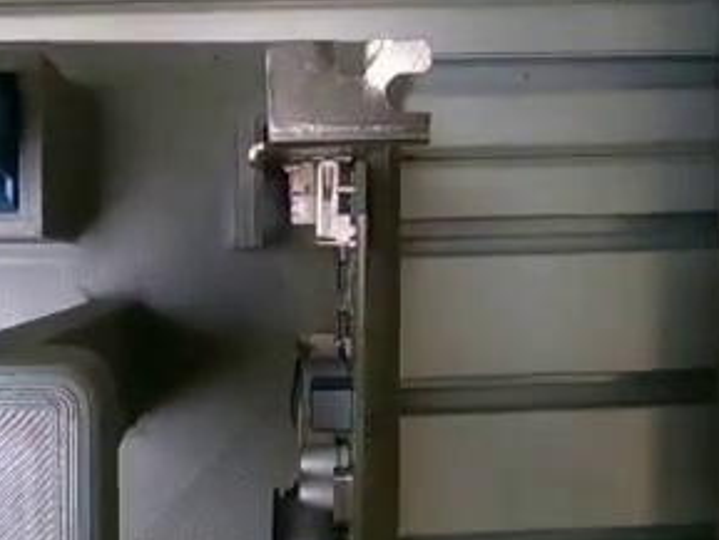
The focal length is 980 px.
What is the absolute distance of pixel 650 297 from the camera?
0.255 meters

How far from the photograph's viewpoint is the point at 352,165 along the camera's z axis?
0.527ft

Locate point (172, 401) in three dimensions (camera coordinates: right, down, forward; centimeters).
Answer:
(-4.5, 3.2, 23.2)

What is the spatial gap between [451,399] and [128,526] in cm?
8.6

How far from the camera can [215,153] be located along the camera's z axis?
23.4 cm

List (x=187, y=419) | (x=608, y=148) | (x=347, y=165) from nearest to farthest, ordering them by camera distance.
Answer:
(x=347, y=165) → (x=187, y=419) → (x=608, y=148)

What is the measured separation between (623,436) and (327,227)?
129 mm

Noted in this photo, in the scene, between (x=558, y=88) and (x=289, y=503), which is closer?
(x=289, y=503)

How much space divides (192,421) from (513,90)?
0.373 ft

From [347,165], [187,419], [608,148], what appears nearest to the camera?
[347,165]

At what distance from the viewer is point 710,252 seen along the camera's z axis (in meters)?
0.257

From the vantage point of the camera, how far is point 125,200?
0.231 meters

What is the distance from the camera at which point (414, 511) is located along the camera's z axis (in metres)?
0.248

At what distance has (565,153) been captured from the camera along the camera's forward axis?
9.93 inches

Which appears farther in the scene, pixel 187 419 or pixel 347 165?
pixel 187 419

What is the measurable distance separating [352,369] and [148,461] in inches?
3.41

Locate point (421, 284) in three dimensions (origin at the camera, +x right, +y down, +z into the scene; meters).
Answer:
(0.015, 0.004, 0.248)

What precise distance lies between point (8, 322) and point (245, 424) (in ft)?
0.203

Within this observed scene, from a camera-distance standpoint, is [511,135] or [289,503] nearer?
[289,503]

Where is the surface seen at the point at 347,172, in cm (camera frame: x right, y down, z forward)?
(-0.2, -1.6, 16.1)

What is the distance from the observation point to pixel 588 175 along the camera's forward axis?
253mm

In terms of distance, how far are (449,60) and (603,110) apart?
0.134 feet

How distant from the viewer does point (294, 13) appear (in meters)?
0.242
